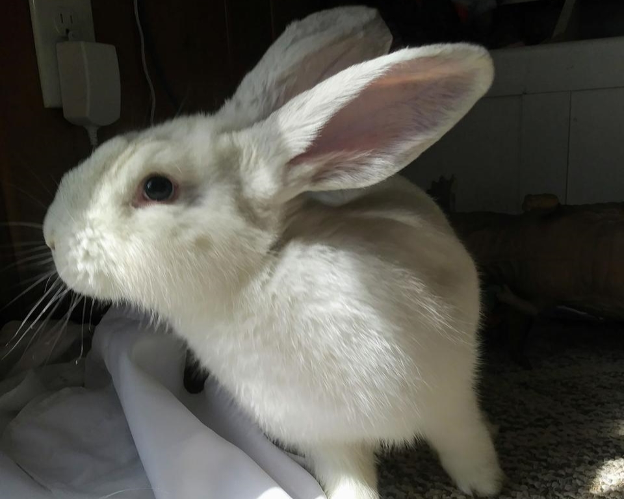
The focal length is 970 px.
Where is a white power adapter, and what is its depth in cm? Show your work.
Pixel: (89, 84)
Edge pixels: (81, 41), (97, 143)
Span in the image = √((97 - 81)² + (143 - 41)²) = 103 px
Physical span ≈ 9.5 cm
Depth = focal length × physical span / span in the image = 970 × 9.5 / 103 = 89.5 cm
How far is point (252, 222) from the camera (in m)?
0.661
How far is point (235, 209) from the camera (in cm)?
65.4
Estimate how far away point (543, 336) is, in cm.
106.1
